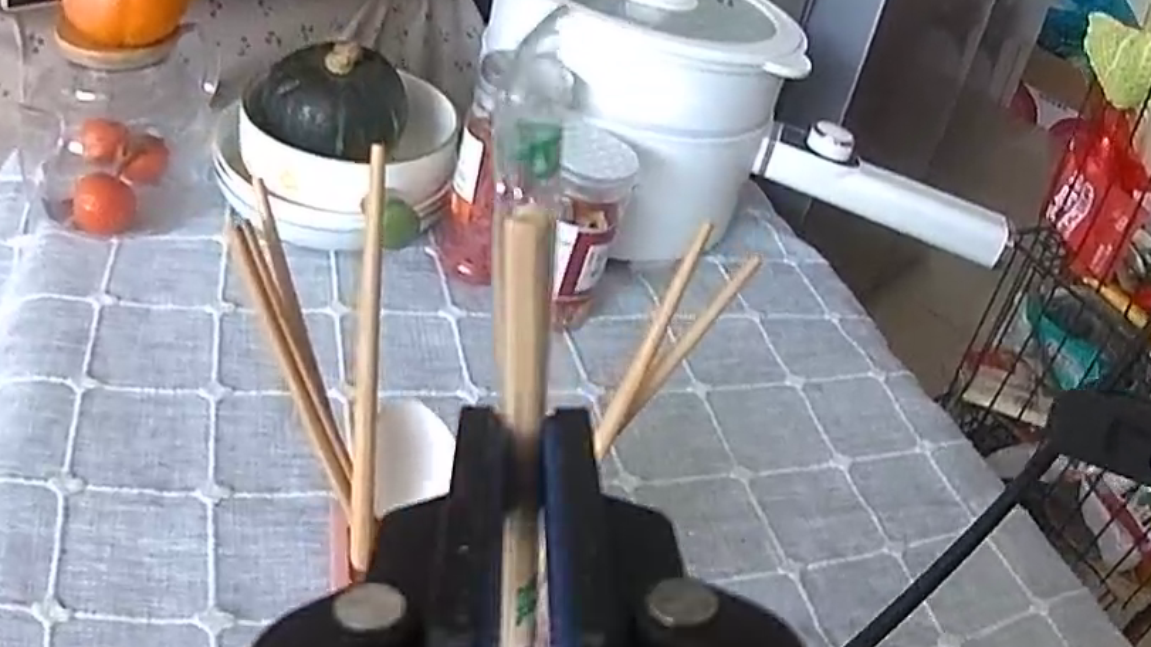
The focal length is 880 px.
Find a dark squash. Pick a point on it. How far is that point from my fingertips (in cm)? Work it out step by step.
Where the fingertips would meet: pixel (519, 443), depth ~ 13.1 cm
Dark squash: pixel (334, 94), depth ~ 55.4 cm
Ahead = object depth - fingertip depth = 55.4 - 13.1 = 42.3 cm
Right of the fingertips ~ -12.0 cm
Down from the fingertips ~ -11.3 cm
Distance = sqrt(ahead**2 + right**2 + down**2) = sqrt(42.3**2 + (-12.0)**2 + (-11.3)**2) = 45.4 cm
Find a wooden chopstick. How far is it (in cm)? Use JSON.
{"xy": [365, 383], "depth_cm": 26.2}
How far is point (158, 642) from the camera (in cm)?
31.4
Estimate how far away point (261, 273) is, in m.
0.268
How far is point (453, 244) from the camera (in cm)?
57.7
